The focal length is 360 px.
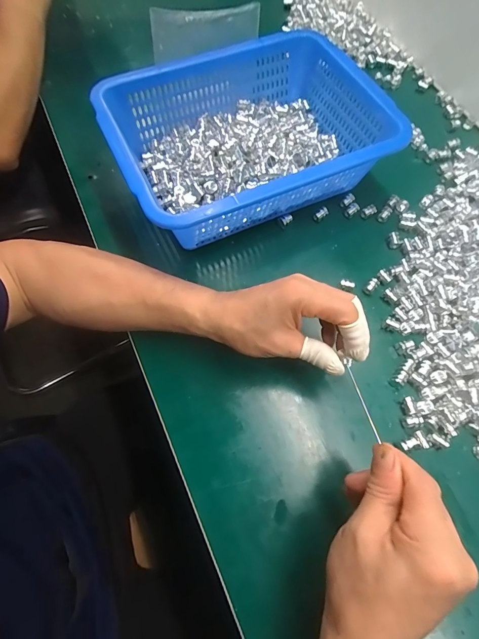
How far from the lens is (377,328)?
38.7 centimetres

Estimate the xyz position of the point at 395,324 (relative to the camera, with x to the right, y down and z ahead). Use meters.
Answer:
(0.167, 0.005, 0.381)

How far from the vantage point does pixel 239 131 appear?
0.43 meters

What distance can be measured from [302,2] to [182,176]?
1.625 feet

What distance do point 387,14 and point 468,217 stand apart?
1.451 feet

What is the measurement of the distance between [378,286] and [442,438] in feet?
0.55

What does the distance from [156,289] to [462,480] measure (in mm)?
333

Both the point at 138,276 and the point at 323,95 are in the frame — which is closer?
the point at 138,276

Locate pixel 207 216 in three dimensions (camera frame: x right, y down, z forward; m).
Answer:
(-0.029, -0.094, 0.325)

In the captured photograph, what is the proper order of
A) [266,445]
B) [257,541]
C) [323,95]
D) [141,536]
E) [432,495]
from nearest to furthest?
[432,495] → [257,541] → [266,445] → [323,95] → [141,536]

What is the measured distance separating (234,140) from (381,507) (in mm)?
392

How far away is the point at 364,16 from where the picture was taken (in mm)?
604

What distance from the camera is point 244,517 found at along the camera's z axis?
307 millimetres

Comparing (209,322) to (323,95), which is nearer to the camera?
(209,322)

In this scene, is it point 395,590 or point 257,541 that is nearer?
point 395,590

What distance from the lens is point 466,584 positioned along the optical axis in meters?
0.20

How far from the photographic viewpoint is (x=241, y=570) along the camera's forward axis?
0.952 ft

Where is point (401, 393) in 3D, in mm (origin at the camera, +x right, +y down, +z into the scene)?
(163, 74, 358)

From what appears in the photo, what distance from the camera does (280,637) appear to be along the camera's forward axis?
272mm

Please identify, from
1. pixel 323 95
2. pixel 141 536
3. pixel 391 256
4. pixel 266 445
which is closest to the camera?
pixel 266 445

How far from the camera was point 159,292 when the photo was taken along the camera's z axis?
12.80 inches

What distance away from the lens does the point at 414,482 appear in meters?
0.23

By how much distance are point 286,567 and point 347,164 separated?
1.225 feet
